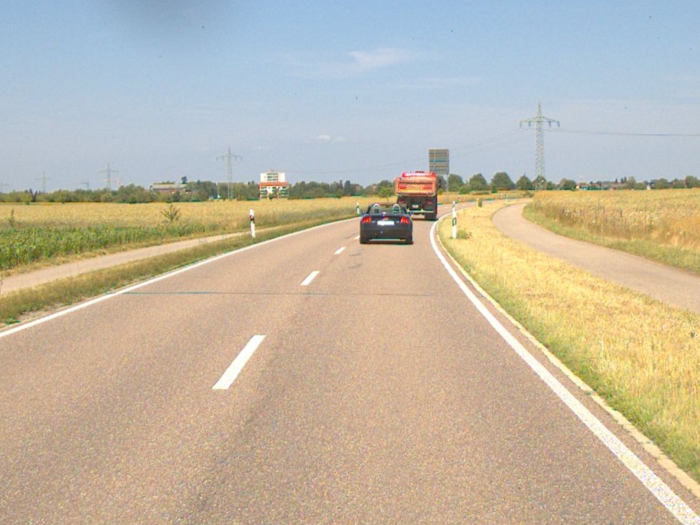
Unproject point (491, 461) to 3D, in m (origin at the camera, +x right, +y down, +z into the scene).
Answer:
(0.83, 1.11, 7.31)

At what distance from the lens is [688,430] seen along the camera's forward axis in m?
8.10

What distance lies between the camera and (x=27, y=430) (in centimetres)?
830

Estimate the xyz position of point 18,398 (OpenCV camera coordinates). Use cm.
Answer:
(-252, 98, 956)

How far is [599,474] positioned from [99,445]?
3.06m

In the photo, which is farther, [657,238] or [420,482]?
[657,238]

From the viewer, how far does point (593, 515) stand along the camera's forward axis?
6.09 metres

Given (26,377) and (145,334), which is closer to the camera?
(26,377)

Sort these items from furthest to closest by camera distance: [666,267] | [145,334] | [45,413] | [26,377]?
[666,267], [145,334], [26,377], [45,413]

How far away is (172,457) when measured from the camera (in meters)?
7.45

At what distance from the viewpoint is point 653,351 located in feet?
39.2

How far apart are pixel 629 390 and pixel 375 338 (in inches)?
170

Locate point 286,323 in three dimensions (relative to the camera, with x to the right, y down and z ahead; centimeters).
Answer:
(-77, 71, 1529)

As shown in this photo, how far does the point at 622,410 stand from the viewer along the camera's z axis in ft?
30.8

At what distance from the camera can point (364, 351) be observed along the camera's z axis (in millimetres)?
12577

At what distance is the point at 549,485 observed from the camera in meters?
6.73

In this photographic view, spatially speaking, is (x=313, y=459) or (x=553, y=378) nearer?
(x=313, y=459)

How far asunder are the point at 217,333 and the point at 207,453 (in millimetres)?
6715

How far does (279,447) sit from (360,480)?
1.01 meters

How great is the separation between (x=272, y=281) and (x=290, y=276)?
4.35 ft

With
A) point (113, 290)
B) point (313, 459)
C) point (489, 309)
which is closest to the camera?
point (313, 459)

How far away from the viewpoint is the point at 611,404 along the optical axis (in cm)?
973

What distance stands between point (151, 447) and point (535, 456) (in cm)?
236
